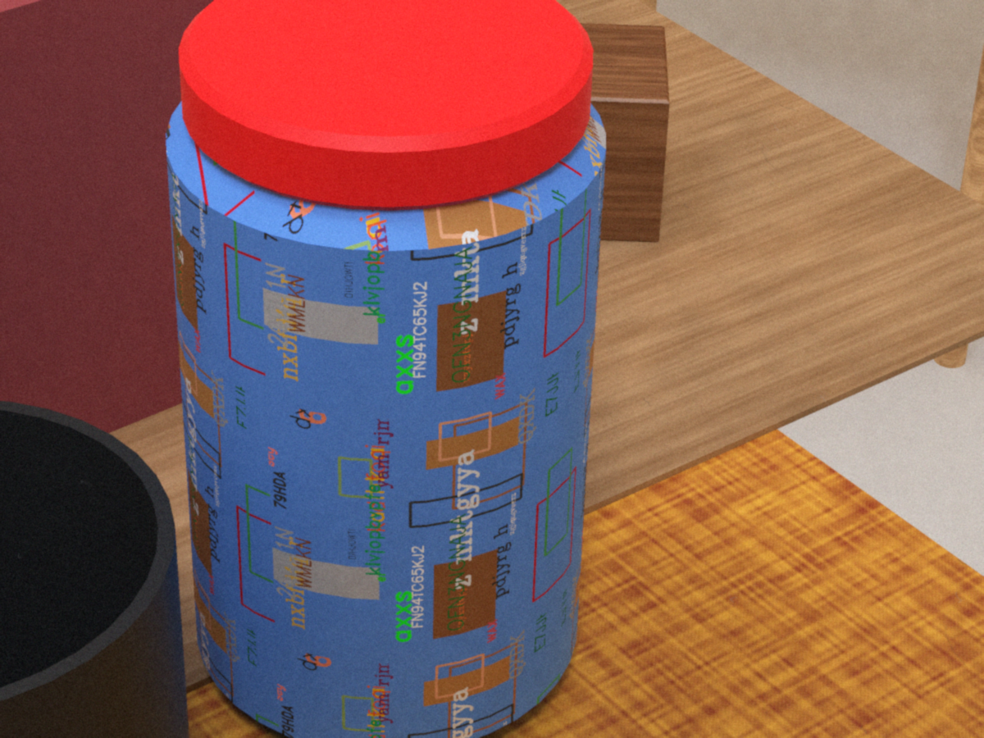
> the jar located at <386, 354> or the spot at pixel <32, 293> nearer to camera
the jar located at <386, 354>
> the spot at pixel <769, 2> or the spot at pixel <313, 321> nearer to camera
the spot at pixel <313, 321>
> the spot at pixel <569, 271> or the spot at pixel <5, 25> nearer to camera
the spot at pixel <569, 271>
